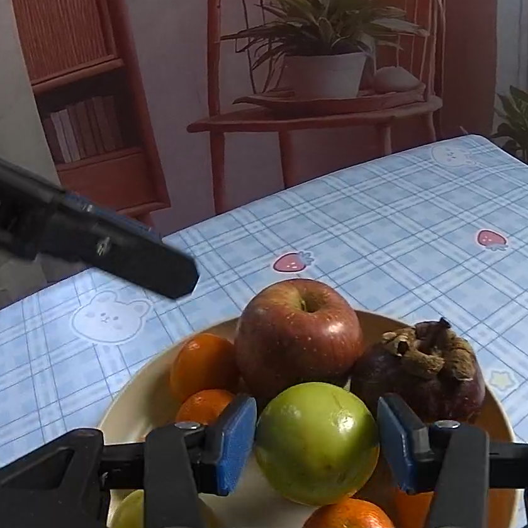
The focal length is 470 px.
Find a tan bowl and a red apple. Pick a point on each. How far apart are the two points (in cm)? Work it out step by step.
Tan bowl: pixel (147, 405), depth ≈ 22.2 cm
Red apple: pixel (297, 331), depth ≈ 20.3 cm
Offset in the image plane ≈ 8.7 cm
Depth offset = 22.2 − 20.3 = 1.9 cm
Straight-line distance = √(offset in the image plane² + depth offset²) = √(8.7² + 1.9²) = 8.9 cm
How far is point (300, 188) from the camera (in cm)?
44.1
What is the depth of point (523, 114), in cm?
82.4
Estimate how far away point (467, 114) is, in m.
0.82
